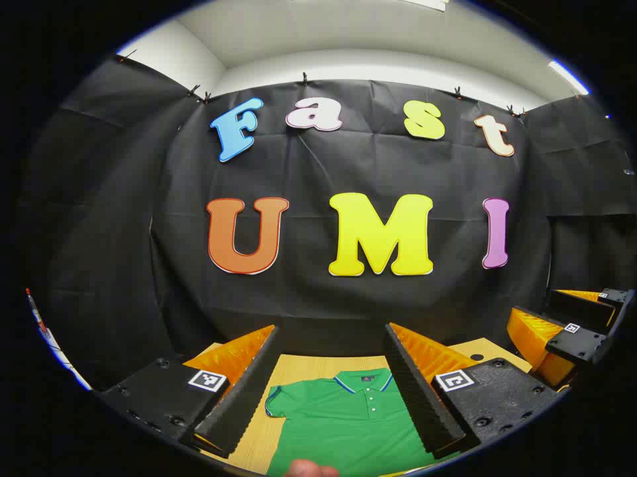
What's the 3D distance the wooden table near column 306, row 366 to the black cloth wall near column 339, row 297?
27.4 cm

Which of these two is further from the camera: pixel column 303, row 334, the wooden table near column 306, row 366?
pixel column 303, row 334

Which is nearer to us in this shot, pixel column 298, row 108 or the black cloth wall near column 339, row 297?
the black cloth wall near column 339, row 297

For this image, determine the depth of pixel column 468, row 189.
61.6 cm

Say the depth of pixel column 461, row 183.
62.5 cm

